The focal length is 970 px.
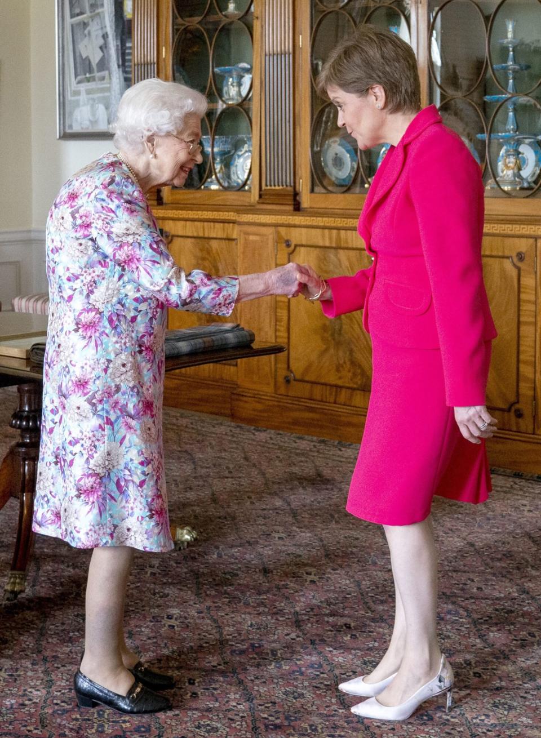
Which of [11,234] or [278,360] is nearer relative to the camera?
[278,360]

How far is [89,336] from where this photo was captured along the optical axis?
2057mm

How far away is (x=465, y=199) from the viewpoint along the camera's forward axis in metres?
1.90

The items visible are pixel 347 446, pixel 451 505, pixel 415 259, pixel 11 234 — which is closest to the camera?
pixel 415 259

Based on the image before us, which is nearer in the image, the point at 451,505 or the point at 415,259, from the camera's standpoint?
the point at 415,259

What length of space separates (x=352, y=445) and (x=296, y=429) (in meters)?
0.39

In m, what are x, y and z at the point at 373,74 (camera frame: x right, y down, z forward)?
(0.21, -0.61, 2.01)

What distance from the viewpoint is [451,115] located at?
14.2 feet

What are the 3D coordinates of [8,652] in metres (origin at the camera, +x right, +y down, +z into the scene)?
(-0.69, 0.75, 2.55)

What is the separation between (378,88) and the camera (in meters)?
2.02

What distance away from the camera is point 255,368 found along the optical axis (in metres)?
5.10

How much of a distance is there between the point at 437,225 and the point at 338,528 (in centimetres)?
189

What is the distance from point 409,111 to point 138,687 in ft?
4.69

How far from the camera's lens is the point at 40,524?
2219mm

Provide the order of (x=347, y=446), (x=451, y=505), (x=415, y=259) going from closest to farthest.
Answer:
(x=415, y=259) → (x=451, y=505) → (x=347, y=446)

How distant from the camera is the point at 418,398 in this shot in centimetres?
204

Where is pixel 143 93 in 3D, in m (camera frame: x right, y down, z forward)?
(-0.28, -0.60, 2.12)

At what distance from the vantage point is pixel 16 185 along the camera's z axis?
6809 millimetres

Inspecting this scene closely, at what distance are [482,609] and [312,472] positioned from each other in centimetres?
152

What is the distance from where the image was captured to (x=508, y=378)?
165 inches

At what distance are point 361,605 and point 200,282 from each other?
1.25 m

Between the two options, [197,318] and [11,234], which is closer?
[197,318]

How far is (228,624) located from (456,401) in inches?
44.9
